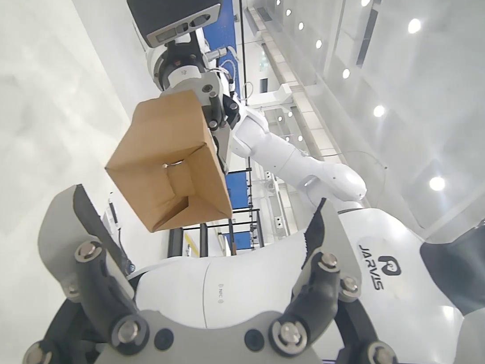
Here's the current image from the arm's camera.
width of the cardboard @ (168, 177) ... 8.2cm
the cardboard @ (168, 177) depth (from camera) ... 18.7cm
